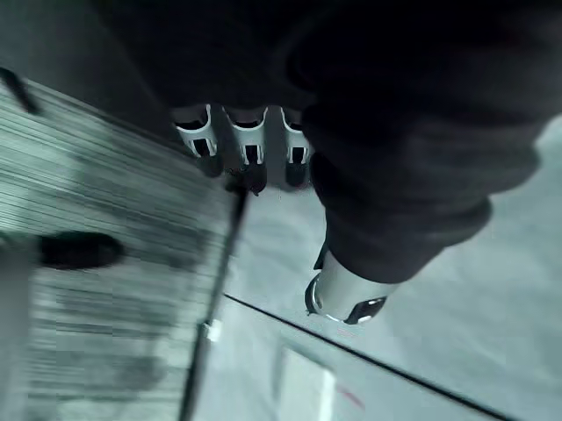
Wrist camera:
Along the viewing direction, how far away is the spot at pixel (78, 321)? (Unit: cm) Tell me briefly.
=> The depth of the spot at pixel (78, 321) is 52.2 cm.
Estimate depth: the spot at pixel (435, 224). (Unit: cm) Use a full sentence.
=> The estimated depth of the spot at pixel (435, 224) from the camera is 8.4 cm.
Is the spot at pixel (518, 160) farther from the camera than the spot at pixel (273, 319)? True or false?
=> false
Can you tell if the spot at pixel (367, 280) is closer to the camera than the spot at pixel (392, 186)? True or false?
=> false
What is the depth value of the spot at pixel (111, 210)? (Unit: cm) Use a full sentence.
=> The photo places the spot at pixel (111, 210) at a depth of 55.4 cm.
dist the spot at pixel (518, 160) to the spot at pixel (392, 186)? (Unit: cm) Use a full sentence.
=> The real-world distance between the spot at pixel (518, 160) and the spot at pixel (392, 186) is approximately 2.8 cm.
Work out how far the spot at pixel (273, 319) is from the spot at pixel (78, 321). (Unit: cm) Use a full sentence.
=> The actual distance between the spot at pixel (273, 319) and the spot at pixel (78, 321) is close to 40.3 cm.
